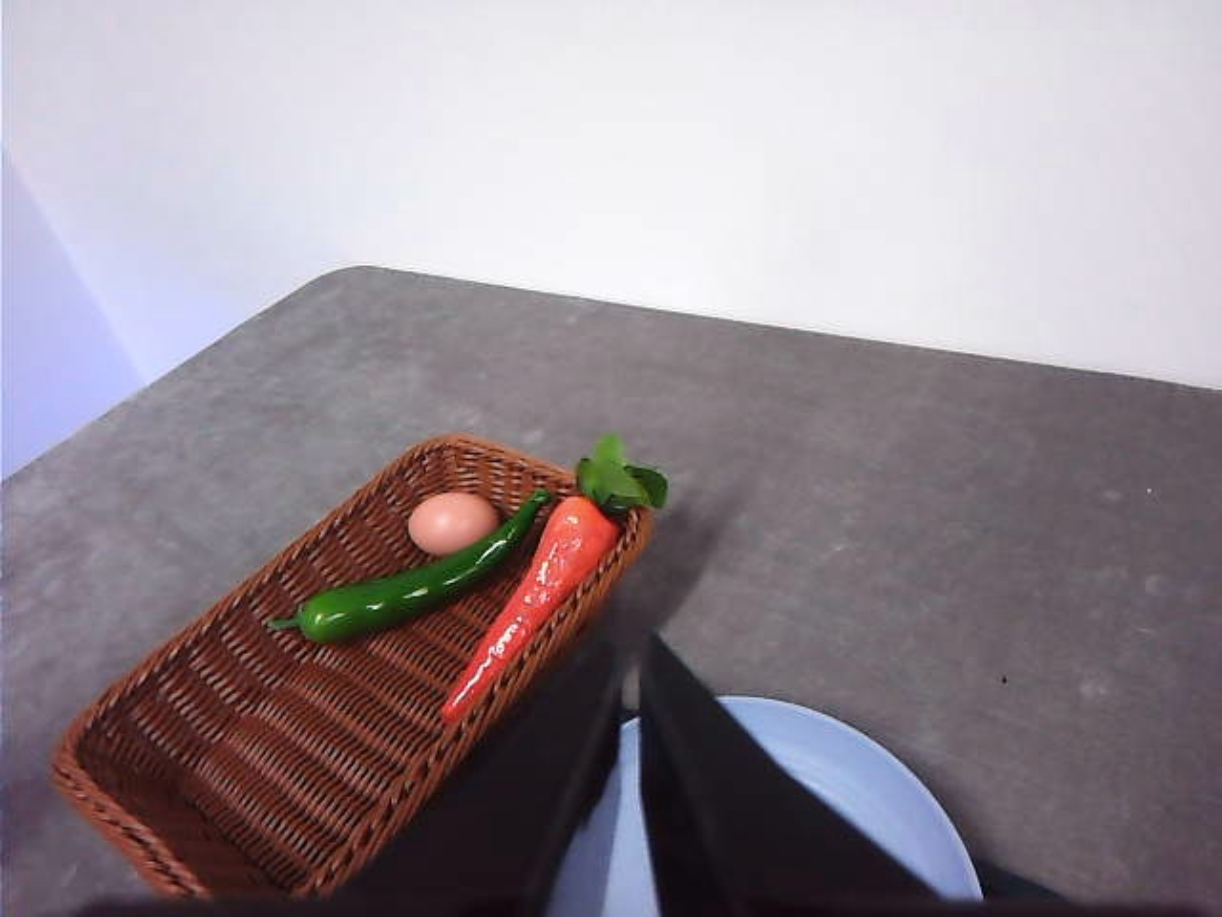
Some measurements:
1. Which way should a virtual pan shift the view, left or right, so that the plate @ x=860, y=778 drifts toward the edge?
[A] left
[B] right
[A]
2. Does dragging the plate @ x=860, y=778 leftward take it away from the middle of the image?
[A] yes
[B] no
[B]
